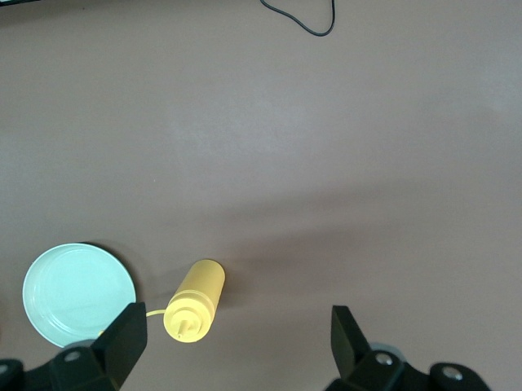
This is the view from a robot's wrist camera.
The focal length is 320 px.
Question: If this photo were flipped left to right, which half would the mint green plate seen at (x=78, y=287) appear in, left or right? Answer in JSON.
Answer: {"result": "right"}

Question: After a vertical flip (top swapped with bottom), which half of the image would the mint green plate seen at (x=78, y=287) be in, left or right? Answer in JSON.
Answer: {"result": "left"}

